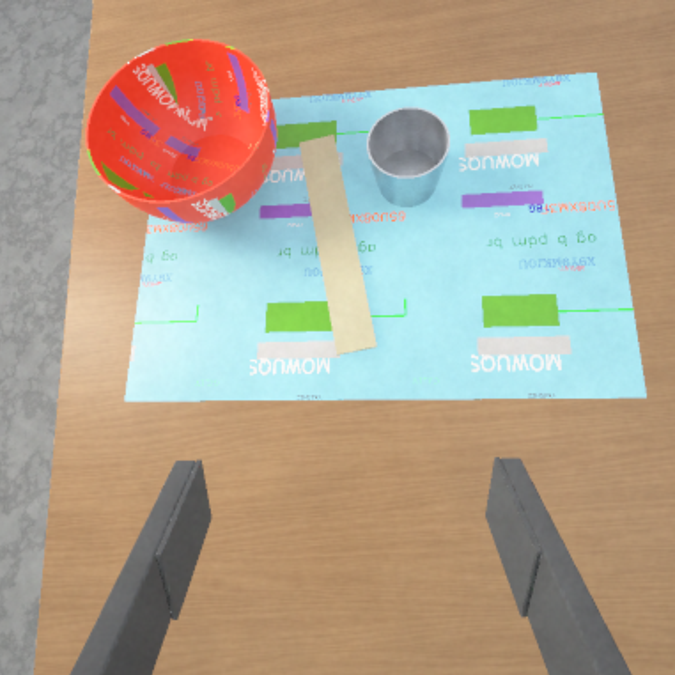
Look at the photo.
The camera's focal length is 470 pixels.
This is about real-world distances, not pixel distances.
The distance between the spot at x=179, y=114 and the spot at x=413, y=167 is 7.8 inches.
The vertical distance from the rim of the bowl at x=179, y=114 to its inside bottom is 2.5 inches.
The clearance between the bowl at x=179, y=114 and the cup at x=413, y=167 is 2.6 inches.
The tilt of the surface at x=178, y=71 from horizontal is 80°.
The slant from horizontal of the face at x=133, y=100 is 80°.
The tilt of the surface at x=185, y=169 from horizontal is 0°.
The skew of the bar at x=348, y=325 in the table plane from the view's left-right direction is 80°.
